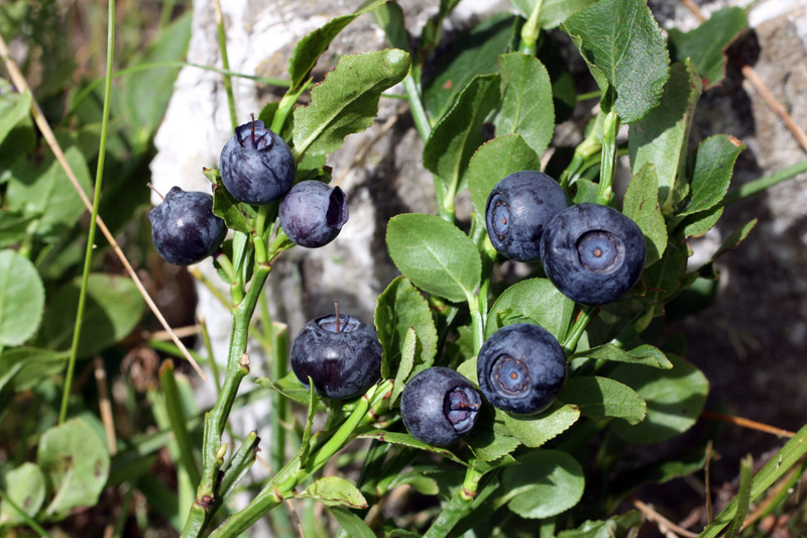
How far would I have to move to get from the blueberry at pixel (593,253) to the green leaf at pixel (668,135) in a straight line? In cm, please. 2.2 centimetres.
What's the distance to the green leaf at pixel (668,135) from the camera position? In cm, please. 9.7 centimetres.
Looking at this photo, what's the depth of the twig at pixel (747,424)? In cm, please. 12.4 centimetres.
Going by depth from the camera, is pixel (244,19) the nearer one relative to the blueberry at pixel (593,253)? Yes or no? No.
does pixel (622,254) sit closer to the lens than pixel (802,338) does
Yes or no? Yes.
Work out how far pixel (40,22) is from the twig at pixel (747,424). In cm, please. 11.0 centimetres.
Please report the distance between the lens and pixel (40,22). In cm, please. 15.2 centimetres.
